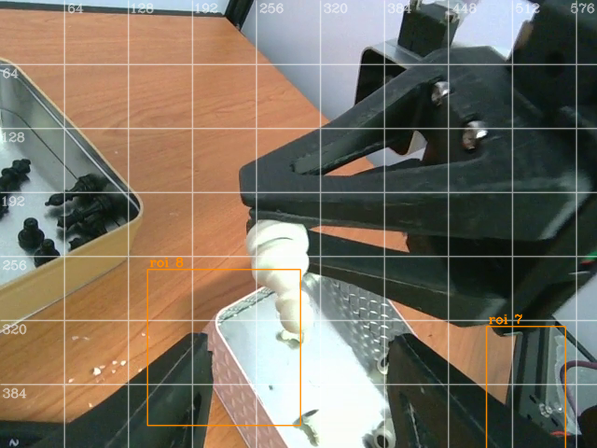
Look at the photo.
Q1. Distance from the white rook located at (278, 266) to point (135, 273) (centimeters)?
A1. 23.9

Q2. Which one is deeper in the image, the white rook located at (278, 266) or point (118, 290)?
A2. point (118, 290)

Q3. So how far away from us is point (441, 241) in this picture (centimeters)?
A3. 12.0

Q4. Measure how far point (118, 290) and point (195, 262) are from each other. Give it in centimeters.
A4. 6.9

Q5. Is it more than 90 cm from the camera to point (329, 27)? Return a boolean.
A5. False

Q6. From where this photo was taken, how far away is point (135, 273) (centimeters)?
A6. 29.6

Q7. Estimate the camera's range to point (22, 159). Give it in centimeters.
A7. 30.1

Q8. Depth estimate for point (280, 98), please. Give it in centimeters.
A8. 57.7

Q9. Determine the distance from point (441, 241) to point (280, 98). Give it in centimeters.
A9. 50.7

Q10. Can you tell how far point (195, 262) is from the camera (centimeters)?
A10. 32.9

